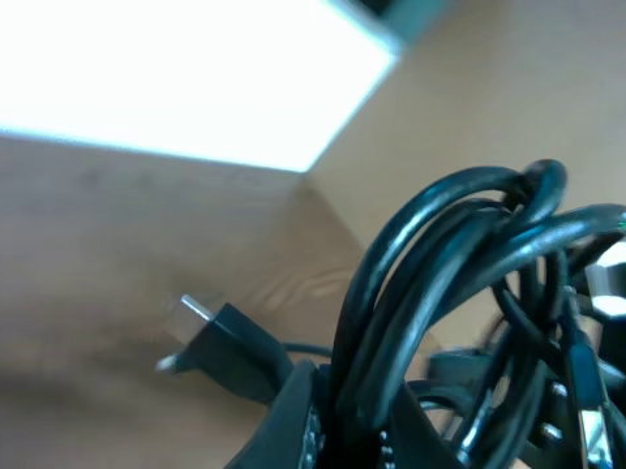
Given 40 in, is the point at (518, 89) nearer the camera than that? True or false? True
Estimate the distance from the camera to the point at (290, 248). I need it in inches. Answer in a sentence. The camera sees the point at (290, 248) at a depth of 31.2 in.
Pick the farther one: the point at (252, 46) or the point at (56, 78). Answer in a sentence. Of the point at (252, 46) and the point at (56, 78), the more distant from the viewpoint is the point at (252, 46).
